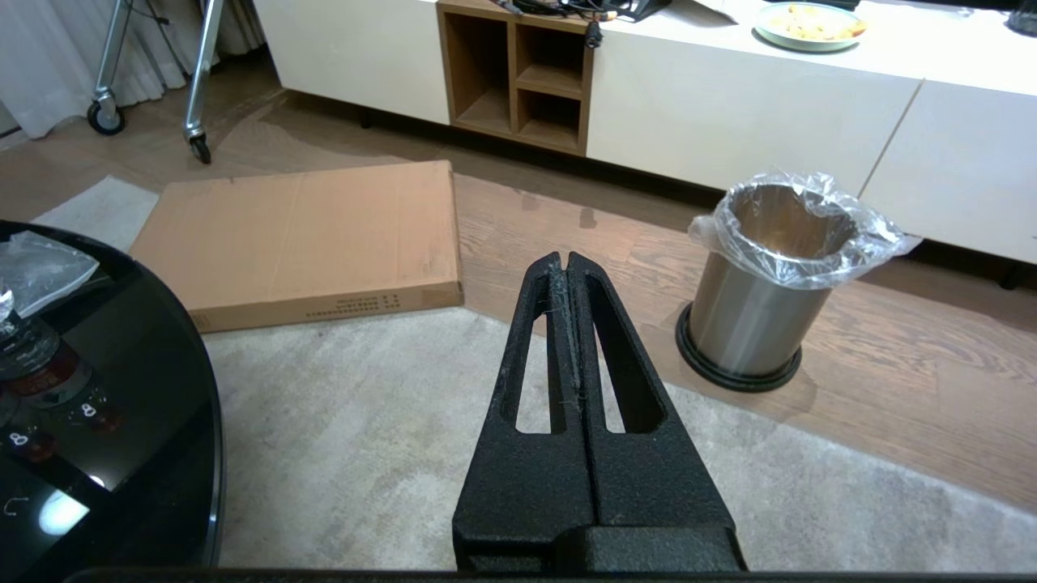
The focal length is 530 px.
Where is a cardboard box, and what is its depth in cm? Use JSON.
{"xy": [314, 245], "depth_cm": 115.5}
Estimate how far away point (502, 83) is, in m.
1.519
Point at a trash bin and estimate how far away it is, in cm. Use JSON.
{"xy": [794, 237], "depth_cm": 88.8}
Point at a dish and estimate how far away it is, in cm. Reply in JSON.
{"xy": [812, 27], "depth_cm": 95.6}
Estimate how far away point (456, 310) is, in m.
1.118
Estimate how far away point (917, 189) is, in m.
0.999
